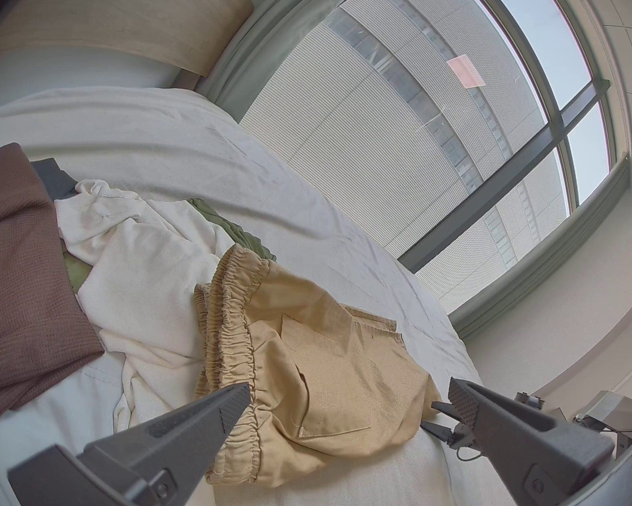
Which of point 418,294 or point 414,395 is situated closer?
point 414,395

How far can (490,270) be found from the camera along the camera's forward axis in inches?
54.94

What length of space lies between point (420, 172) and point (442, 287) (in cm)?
89.9

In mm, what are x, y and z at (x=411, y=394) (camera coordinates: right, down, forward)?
(148, 224, 271)

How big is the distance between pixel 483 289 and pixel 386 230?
106.2 cm

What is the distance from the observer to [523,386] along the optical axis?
101.8 cm

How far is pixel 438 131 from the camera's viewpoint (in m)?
1.038

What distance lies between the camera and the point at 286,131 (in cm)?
103.0

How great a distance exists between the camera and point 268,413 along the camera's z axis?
12.2 centimetres

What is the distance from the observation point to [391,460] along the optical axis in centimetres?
20.1

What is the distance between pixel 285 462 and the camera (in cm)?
10.7

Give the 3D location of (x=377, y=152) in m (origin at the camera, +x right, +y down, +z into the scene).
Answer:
(0.325, -0.568, 1.109)

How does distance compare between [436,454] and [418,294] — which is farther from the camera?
[418,294]

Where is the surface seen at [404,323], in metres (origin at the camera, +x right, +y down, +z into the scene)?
(0.267, 0.213, 0.589)

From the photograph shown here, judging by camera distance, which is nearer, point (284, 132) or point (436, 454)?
point (436, 454)

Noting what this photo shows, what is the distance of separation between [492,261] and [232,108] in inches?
78.32

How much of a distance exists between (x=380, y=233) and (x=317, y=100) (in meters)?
0.859

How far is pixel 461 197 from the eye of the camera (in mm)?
1242

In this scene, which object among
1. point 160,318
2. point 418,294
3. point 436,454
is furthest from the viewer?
point 418,294

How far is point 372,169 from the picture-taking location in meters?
1.152

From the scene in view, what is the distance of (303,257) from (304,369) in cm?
29.4

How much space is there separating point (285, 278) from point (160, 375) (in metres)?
0.121

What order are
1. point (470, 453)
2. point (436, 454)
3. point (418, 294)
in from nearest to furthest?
1. point (436, 454)
2. point (470, 453)
3. point (418, 294)
